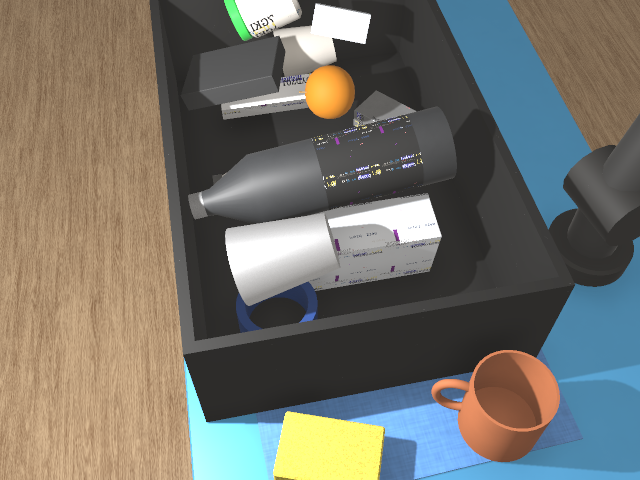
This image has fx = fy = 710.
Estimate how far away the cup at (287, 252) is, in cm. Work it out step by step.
Actual span: about 11.4 cm
Edge pixels: (231, 269), (333, 240)
Span in pixels = sqrt((333 - 231)^2 + (269 - 240)^2) = 106 px
Depth = focal length * actual span / span in pixels = 710 * 11.4 / 106 = 76.4 cm
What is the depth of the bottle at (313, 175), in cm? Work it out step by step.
Actual span: about 31.1 cm
Edge pixels: (190, 207), (452, 140)
Span in pixels = sqrt((452 - 190)^2 + (207 - 140)^2) = 270 px
Depth = focal length * actual span / span in pixels = 710 * 31.1 / 270 = 81.8 cm
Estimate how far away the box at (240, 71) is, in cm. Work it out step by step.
Actual span: about 14.2 cm
Edge pixels: (184, 84), (283, 62)
Span in pixels = sqrt((283 - 184)^2 + (84 - 62)^2) = 101 px
Depth = focal length * actual span / span in pixels = 710 * 14.2 / 101 = 99.8 cm
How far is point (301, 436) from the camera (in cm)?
76.3
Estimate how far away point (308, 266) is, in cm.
77.0
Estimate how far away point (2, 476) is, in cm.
139.5
